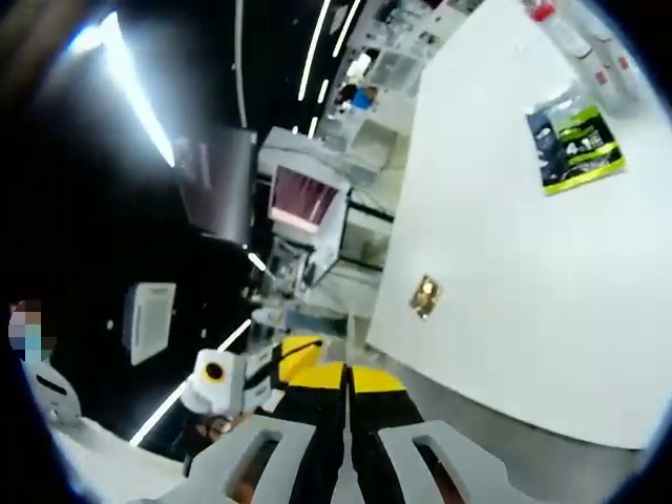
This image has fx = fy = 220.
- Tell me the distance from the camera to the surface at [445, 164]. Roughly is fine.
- It's 40 centimeters away.
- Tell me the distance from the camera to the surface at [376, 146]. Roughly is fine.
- It's 320 centimeters away.
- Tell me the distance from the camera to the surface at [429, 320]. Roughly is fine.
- It's 32 centimeters away.
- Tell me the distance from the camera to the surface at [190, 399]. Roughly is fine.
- It's 17 centimeters away.
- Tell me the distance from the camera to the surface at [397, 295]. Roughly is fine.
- It's 45 centimeters away.
